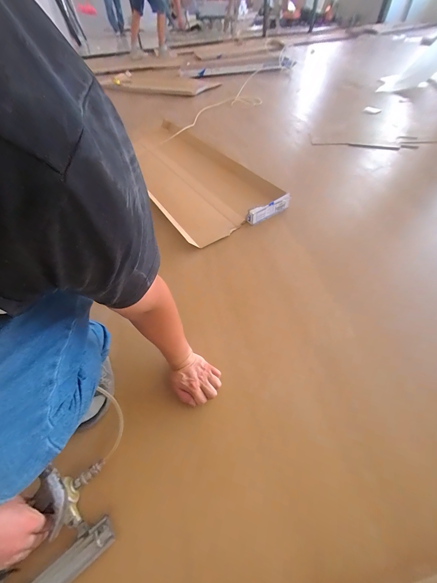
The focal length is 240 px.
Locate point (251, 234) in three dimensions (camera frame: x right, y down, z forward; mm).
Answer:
(135, -237, 975)

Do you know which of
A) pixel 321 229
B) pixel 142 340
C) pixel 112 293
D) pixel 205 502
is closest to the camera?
pixel 112 293

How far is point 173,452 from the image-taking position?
55.5 centimetres

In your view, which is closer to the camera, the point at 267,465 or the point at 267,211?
the point at 267,465

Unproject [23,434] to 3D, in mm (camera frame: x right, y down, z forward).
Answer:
(-192, 140, 231)

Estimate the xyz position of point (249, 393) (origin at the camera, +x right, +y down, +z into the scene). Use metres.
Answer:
(0.079, 0.263, 0.607)

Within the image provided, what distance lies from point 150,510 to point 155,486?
0.121 ft

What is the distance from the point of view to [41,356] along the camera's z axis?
26.7cm

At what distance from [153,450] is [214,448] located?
0.467 feet

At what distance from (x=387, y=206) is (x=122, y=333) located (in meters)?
1.46

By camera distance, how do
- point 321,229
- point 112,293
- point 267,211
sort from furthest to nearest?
point 321,229, point 267,211, point 112,293

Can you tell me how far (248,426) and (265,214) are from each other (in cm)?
79.5

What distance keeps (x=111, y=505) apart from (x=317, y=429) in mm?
468

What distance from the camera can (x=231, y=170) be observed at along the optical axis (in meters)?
1.35

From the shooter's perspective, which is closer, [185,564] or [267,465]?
[185,564]

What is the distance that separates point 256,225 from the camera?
3.251 ft

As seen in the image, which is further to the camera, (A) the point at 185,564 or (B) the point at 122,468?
(B) the point at 122,468

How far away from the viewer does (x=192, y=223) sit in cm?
103.3

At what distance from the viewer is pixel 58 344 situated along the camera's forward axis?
0.952 ft

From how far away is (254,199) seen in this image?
121.2 centimetres

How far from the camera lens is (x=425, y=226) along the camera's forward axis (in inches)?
37.19

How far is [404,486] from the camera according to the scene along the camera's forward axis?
0.50 meters

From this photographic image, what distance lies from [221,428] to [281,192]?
95.7 centimetres
